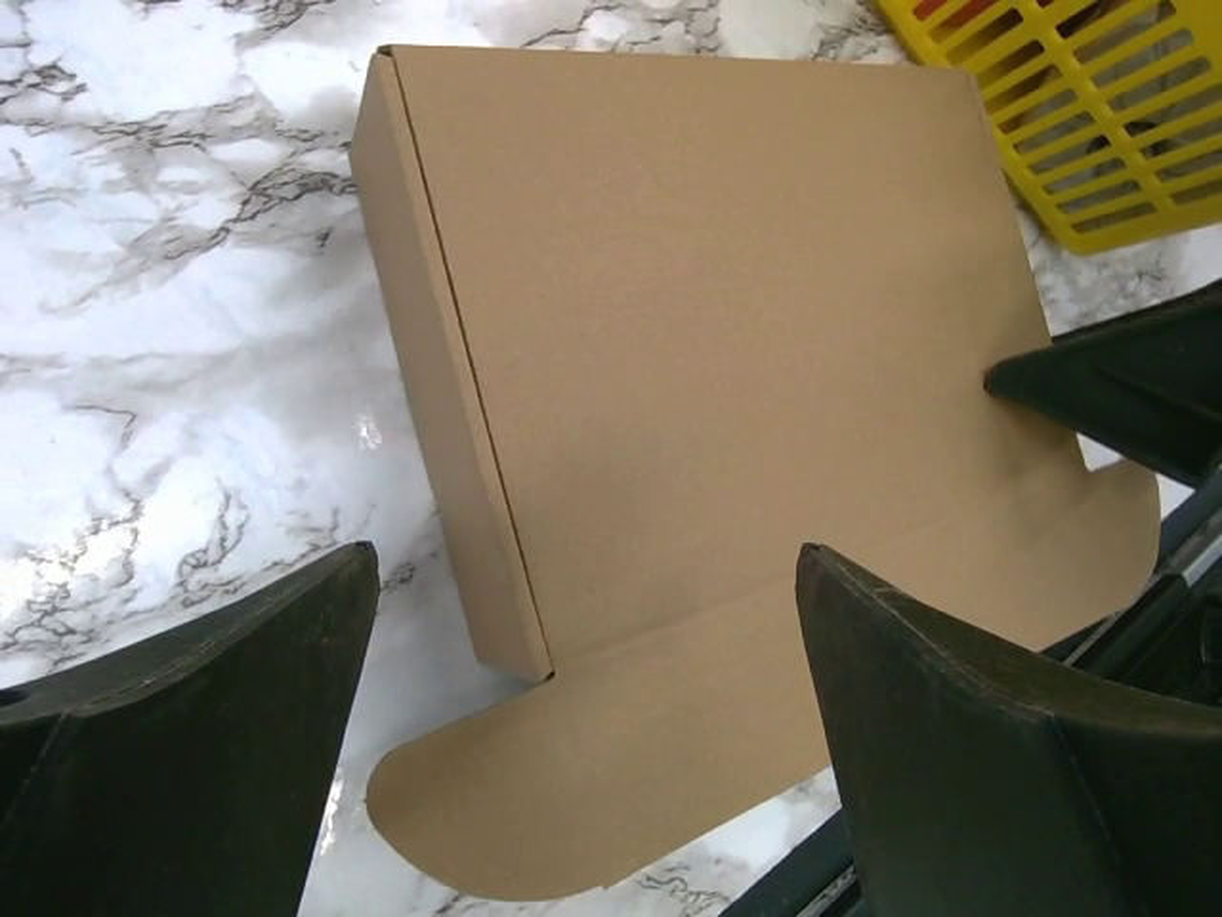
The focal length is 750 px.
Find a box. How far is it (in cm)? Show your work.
Position in the image: (724, 344)
Edges: (748, 60), (764, 799)
Apparent size = √((764 − 748)² + (799 − 60)²) = 739 px
True size ≈ 24.5 cm
Distance from the camera = focal length × true size ÷ apparent size = 750 × 24.5 ÷ 739 = 24.9 cm
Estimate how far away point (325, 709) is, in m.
0.123
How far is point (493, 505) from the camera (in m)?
0.202
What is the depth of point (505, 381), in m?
0.208
